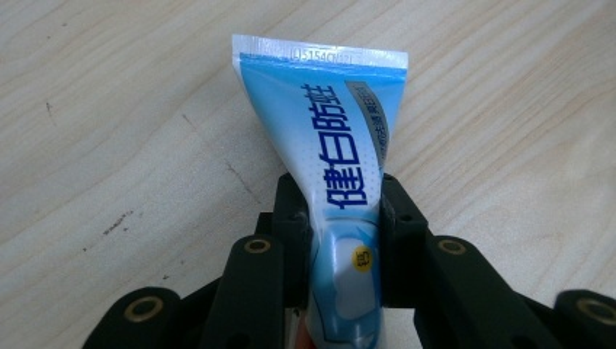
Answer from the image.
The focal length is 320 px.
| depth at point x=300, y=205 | 3 inches |
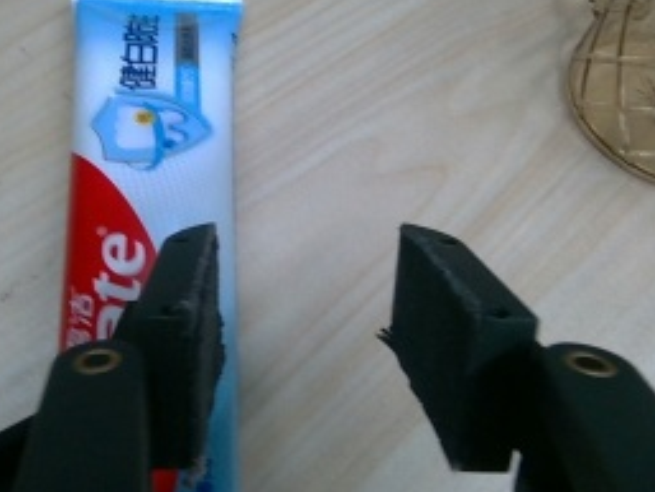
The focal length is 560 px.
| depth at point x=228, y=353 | 6 inches |
